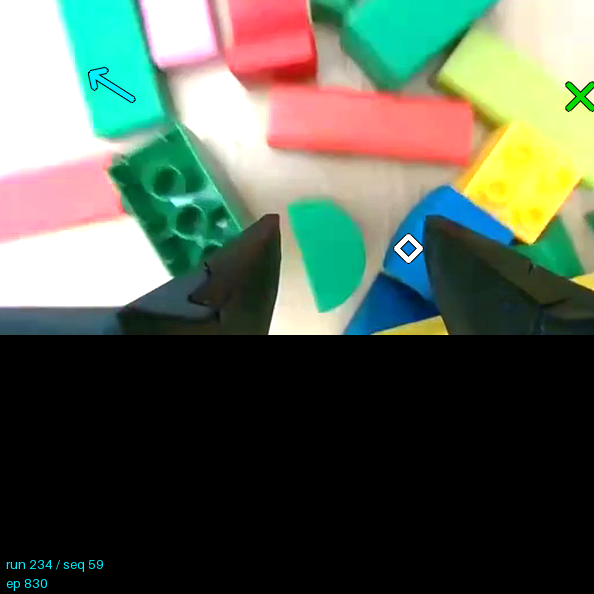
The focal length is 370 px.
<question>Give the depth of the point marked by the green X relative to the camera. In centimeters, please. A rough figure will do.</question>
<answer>15</answer>
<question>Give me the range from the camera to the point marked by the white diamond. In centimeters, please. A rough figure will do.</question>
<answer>13</answer>
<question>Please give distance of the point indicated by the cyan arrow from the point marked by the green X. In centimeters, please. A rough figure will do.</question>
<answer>19</answer>
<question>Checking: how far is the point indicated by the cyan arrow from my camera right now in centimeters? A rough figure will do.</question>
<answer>14</answer>
